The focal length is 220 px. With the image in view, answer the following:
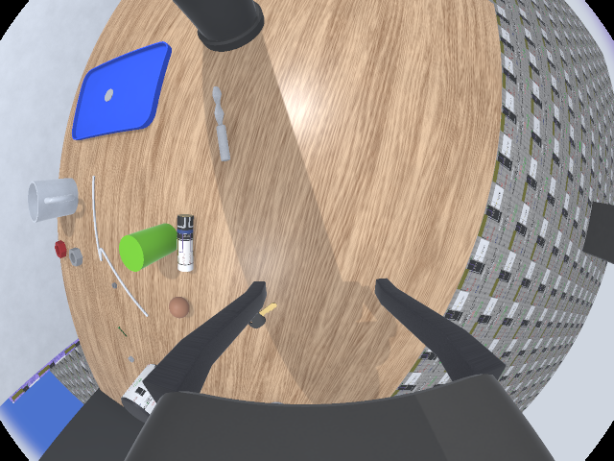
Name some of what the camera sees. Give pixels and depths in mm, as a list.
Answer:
- ball (178, 307): 254 mm
- battery (185, 242): 243 mm
- key (260, 316): 278 mm
- tray (128, 92): 217 mm
- can (139, 397): 228 mm
- cylinder (148, 246): 200 mm

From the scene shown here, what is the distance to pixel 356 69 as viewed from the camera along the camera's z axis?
21.6 centimetres

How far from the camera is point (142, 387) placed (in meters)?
0.25

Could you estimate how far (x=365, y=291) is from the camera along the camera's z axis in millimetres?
270

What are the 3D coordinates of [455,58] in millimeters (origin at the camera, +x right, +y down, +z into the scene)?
(211, -245, 202)

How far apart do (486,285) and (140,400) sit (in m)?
1.58

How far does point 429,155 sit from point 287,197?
0.590 feet

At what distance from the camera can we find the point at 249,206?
253 mm

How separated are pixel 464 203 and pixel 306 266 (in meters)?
0.22

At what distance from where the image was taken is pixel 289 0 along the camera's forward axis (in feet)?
0.63

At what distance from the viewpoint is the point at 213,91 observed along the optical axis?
0.708ft

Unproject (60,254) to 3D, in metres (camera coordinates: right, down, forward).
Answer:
(-0.512, 0.049, 0.261)

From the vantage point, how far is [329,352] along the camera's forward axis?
0.29 metres

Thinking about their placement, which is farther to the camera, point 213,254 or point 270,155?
point 213,254

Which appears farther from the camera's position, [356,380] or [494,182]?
[494,182]

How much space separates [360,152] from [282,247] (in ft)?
0.46

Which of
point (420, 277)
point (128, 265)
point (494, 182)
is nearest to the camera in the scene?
point (128, 265)

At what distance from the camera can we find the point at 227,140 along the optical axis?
23.7 centimetres
